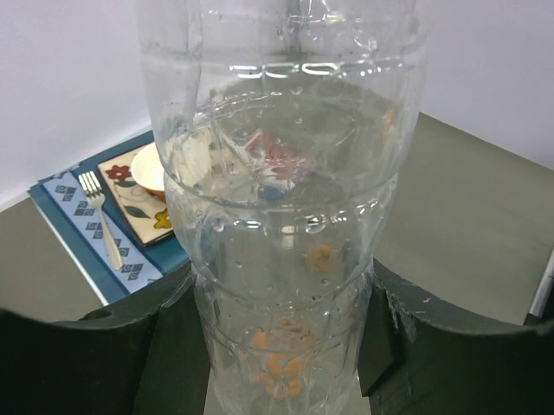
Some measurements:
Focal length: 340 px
> Is point (74,236) in front of point (234,309), as seen from the camera? Return a boolean.
False
> What is the direct line distance between point (234,309) and point (529,154), in metres? Digits only.
0.795
> How far is it from point (503,17) over to point (219,293), in metres? Digits only.
0.733
> Can you tell how much farther the camera is from point (529,154) than from point (219,293), in metres? Digits only.
0.582
